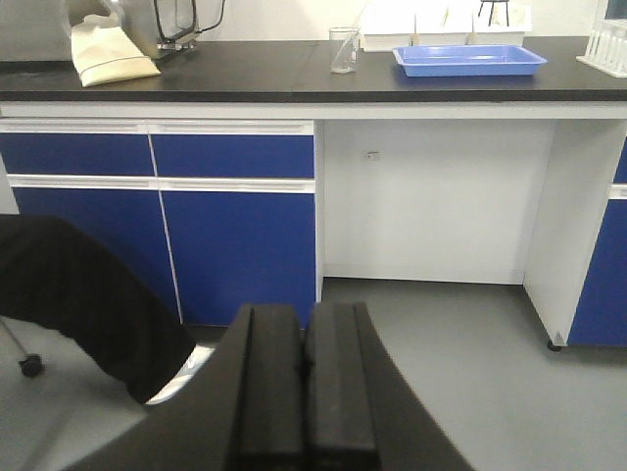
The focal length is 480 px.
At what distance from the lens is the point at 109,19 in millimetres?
1188

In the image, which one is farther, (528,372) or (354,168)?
(354,168)

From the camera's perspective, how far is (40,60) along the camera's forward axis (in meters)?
1.33

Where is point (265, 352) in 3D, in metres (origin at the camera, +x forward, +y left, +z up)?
(0.094, 0.007, -0.027)

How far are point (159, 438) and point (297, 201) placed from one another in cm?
110.0

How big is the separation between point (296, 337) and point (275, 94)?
0.98m

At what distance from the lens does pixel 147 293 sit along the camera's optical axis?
1.09 metres

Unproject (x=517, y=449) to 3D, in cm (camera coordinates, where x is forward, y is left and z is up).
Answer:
(108.5, -48.0, -52.7)

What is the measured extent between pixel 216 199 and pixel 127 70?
14.34 inches

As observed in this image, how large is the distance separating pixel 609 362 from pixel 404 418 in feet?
4.99

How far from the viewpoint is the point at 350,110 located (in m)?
1.04

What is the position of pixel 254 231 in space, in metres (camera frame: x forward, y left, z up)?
(1.212, 0.122, -0.044)

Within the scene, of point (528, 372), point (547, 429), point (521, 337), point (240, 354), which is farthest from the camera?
point (521, 337)

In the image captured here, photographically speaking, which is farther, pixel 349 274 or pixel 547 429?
pixel 349 274

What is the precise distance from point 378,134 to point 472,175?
0.31 metres

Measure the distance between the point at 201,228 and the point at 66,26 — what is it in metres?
0.59

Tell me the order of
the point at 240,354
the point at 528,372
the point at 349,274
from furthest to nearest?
the point at 349,274
the point at 528,372
the point at 240,354

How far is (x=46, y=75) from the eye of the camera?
122.5 centimetres

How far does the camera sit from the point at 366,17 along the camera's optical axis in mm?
1396

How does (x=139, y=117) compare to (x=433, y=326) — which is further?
(x=433, y=326)

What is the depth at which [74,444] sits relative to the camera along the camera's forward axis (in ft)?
3.66

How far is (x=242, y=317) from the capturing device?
0.11 m

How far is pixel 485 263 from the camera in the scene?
5.169 feet
